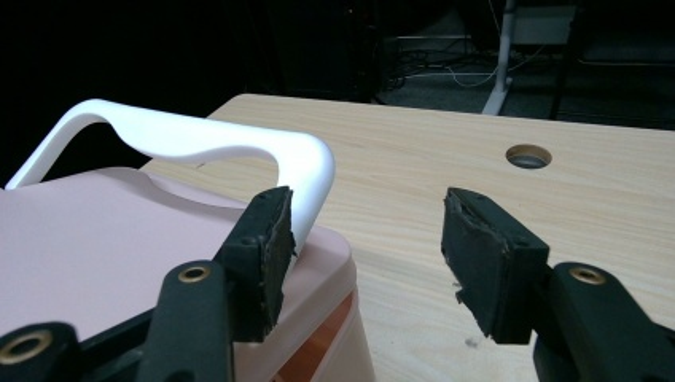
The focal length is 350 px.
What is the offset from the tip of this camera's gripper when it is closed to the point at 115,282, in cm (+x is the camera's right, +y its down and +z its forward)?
(-9.9, 3.1, 2.7)

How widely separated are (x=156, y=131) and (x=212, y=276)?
0.165 m

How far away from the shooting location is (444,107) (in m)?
1.657

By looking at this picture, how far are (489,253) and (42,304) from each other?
0.150m

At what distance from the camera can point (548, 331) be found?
0.216 feet

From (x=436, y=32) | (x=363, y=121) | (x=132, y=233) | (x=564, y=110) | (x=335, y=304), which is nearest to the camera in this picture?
(x=335, y=304)

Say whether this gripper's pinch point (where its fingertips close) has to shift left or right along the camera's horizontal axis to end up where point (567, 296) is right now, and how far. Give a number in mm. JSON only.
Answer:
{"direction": "right", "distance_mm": 32}

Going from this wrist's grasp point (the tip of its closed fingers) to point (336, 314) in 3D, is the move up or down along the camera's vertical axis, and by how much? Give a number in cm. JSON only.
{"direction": "down", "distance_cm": 5.2}

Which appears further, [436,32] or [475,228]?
[436,32]

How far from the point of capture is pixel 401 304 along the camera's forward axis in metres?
0.304

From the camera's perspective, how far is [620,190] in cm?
35.1

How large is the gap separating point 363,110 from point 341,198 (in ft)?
0.672

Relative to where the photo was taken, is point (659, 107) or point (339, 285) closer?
point (339, 285)

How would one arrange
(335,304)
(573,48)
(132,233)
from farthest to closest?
1. (573,48)
2. (132,233)
3. (335,304)

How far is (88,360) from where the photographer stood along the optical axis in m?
0.060

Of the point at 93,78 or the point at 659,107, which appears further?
the point at 659,107

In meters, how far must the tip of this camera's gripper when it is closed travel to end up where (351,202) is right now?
0.298

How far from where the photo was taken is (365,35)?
1732mm

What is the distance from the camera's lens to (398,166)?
44.4 cm

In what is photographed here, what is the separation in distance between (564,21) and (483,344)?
59.02 inches

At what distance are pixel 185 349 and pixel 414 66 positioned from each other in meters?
2.178

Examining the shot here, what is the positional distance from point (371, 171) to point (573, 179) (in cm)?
22.5

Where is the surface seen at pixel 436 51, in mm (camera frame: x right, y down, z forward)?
(615, -853, 2119)

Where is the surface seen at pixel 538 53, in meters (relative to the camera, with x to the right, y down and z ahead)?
(1.027, -0.698, 1.747)

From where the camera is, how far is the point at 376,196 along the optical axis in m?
0.410

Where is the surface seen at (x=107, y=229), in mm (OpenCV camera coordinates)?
(-124, 21, 185)

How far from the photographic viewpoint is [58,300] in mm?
127
